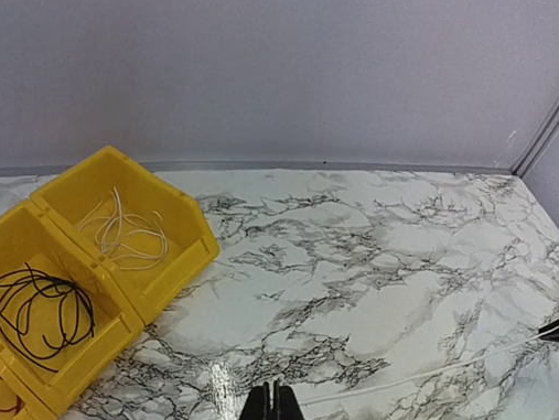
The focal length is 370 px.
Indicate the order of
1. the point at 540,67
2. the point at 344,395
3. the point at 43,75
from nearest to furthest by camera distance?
the point at 344,395
the point at 43,75
the point at 540,67

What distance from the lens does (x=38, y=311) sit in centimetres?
32.2

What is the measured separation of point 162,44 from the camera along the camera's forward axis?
1.324 feet

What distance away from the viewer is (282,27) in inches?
16.75

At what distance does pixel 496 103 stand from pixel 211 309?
0.63 metres

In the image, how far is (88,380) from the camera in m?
0.27

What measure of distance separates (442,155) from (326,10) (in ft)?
1.33

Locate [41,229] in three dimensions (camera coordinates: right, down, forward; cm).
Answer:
(-24.0, 2.0, 32.2)

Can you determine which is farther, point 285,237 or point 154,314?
point 285,237

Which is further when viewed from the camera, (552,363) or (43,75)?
(552,363)

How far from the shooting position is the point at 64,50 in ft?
1.21

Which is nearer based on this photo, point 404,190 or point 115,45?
point 115,45

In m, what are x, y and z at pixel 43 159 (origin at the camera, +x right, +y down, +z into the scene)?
(-0.348, -0.075, 0.470)

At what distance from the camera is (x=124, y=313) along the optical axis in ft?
1.00

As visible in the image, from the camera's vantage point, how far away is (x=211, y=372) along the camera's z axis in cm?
33.5

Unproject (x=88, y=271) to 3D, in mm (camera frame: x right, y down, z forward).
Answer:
(-170, 55, 299)

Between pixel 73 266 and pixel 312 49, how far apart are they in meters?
0.39

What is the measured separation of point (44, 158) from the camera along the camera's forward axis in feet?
1.54

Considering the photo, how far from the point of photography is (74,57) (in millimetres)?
379

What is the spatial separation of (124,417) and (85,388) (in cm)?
4.6

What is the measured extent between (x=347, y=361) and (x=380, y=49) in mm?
410

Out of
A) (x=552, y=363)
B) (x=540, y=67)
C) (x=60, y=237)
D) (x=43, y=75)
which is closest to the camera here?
(x=60, y=237)

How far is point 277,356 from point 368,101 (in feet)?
1.29
